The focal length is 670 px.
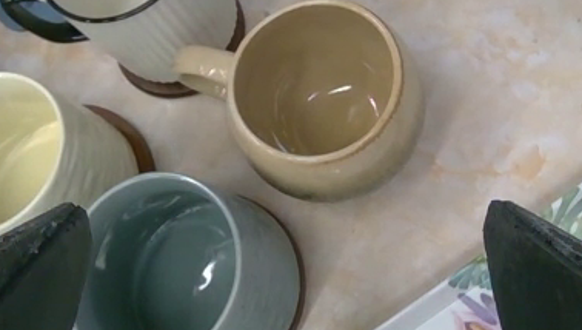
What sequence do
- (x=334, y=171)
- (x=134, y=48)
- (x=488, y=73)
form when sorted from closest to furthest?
(x=334, y=171) → (x=134, y=48) → (x=488, y=73)

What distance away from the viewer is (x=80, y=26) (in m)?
0.348

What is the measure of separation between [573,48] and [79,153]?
0.938 ft

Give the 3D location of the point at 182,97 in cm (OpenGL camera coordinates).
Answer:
(-7.0, 4.4, -43.2)

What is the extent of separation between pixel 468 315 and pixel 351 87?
5.50 inches

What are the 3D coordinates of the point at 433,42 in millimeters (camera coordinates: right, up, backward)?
(88, 76, -406)

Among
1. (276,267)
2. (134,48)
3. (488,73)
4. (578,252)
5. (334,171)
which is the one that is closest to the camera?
(578,252)

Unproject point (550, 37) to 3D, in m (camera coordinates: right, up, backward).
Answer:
(0.156, 0.076, -0.391)

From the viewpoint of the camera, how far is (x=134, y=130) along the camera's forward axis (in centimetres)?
43.2

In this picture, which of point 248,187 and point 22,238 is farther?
point 248,187

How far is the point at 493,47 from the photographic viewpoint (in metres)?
0.397

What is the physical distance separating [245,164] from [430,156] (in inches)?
4.40

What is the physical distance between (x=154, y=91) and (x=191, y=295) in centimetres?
13.3

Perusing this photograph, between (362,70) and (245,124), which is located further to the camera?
(362,70)

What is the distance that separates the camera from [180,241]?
1.283 ft

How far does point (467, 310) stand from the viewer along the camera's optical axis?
0.358m

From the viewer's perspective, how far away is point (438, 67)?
1.316ft

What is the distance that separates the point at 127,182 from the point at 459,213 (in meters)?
0.184

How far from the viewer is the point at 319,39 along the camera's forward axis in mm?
349

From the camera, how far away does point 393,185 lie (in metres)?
0.389

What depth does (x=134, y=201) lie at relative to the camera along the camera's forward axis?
1.097ft

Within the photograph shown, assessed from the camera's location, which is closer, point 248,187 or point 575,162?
point 575,162

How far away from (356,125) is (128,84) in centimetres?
15.9
